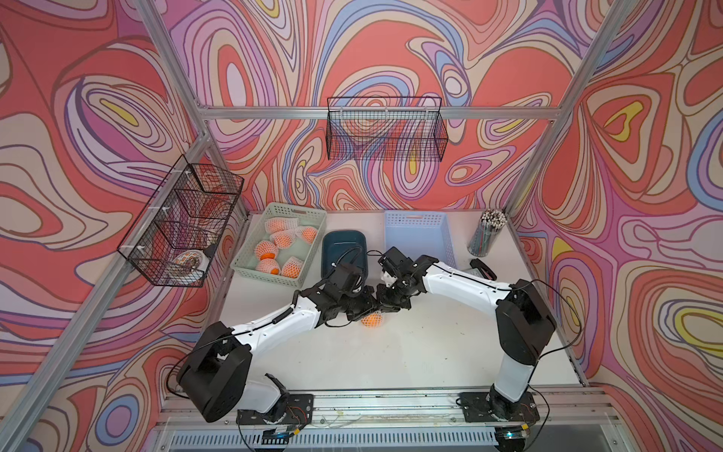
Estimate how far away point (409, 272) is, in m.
0.640
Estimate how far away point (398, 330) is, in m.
0.898
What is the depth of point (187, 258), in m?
0.743
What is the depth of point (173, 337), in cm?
80.7
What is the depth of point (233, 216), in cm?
118.1
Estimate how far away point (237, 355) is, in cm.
42.3
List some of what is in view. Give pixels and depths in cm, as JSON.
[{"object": "cup of pencils", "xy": [491, 221], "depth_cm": 94.0}, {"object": "green plastic basket", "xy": [244, 260], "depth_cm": 102.5}, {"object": "netted orange front left", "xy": [269, 266], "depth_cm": 95.6}, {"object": "netted orange left middle", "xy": [264, 246], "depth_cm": 101.0}, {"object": "netted orange back right", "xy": [307, 233], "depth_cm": 107.1}, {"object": "item in left wire basket", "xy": [194, 259], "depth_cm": 72.2}]
